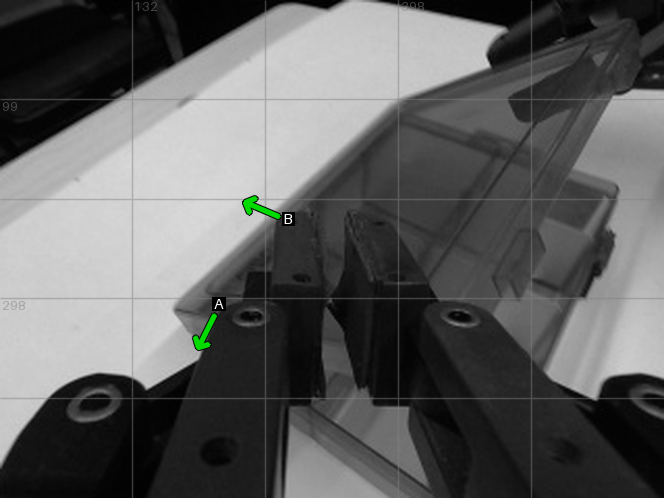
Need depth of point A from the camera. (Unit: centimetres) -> Around 23.1 centimetres.
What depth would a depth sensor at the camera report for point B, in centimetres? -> It's roughly 30.4 centimetres from the lens.
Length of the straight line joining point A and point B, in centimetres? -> The distance is about 11.1 centimetres.
